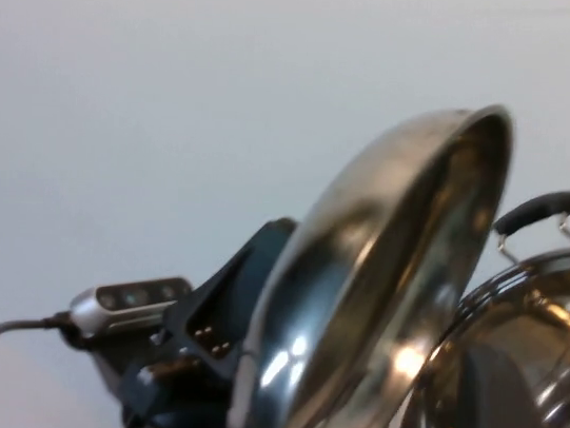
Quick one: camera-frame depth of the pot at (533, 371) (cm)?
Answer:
~50.1 cm
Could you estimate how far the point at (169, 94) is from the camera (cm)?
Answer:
~60.3 cm
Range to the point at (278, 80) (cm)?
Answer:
~60.7 cm
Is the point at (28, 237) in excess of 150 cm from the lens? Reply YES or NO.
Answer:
NO
